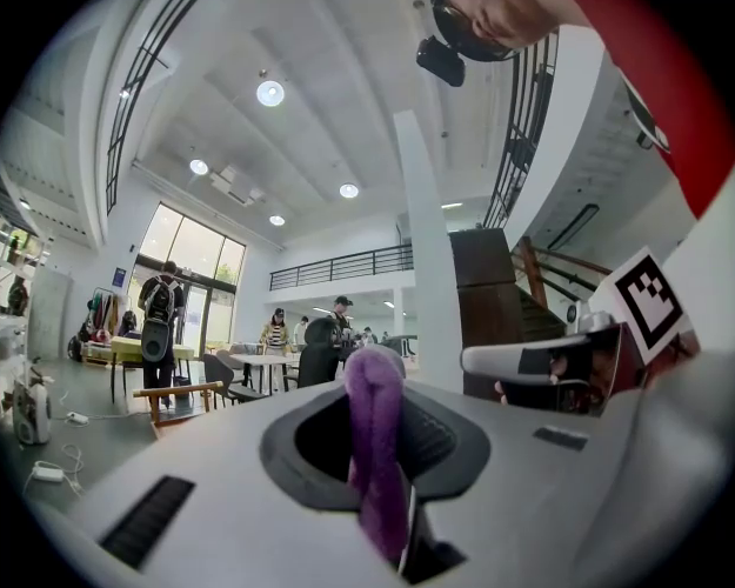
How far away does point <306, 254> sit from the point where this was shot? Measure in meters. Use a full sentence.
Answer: The range from the camera to point <306, 254> is 5.606 meters.
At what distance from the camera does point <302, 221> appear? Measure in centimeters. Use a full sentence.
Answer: From the viewpoint of this photo, point <302, 221> is 565.2 centimeters away.
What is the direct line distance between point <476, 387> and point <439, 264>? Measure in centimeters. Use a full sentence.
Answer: Measured point to point, point <476, 387> and point <439, 264> are 28.5 centimeters apart.
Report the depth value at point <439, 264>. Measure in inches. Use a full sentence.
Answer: Relative to the camera, point <439, 264> sits at a depth of 15.6 inches.
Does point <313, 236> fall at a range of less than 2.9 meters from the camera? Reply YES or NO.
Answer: NO.
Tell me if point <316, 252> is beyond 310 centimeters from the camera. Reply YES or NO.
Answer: YES.
